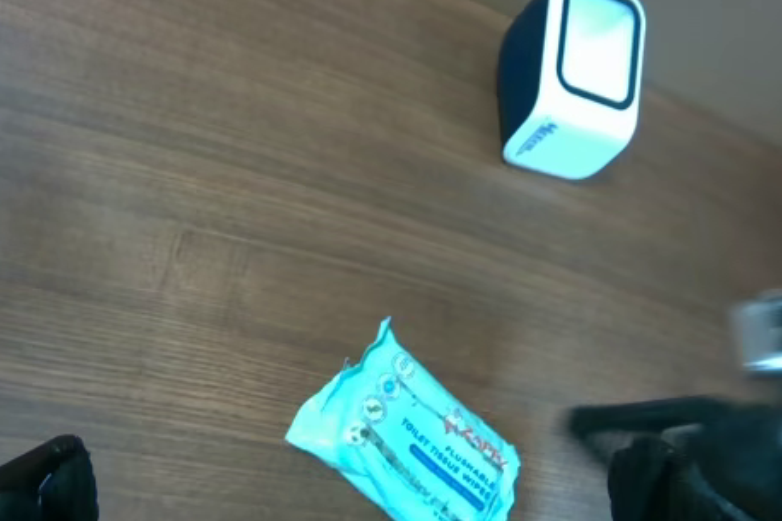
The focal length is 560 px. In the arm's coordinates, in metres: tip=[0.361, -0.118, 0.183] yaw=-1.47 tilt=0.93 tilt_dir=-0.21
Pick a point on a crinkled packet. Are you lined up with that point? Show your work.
Crinkled packet: pixel (388, 429)
Spot straight below the gripper: (198, 491)
Offset right in the picture: about 0.087 m
Offset up in the picture: about 0.030 m
Picture right, in the arm's axes = (cos(yaw), sin(yaw)) = (cos(-1.47), sin(-1.47)) = (0.101, -0.995)
Picture up, in the arm's axes = (-sin(yaw), cos(yaw)) = (0.995, 0.101)
Move = offset right * picture right + offset up * picture up = 0.087 * (0.101, -0.995) + 0.030 * (0.995, 0.101) = (0.039, -0.084) m
New position = tip + move = (0.361, -0.118) + (0.039, -0.084) = (0.400, -0.202) m
Distance to move = sqrt(0.039^2 + (-0.084)^2) = 0.093 m
Lined up (within 0.02 m)? 0.093 >= 0.02, so no
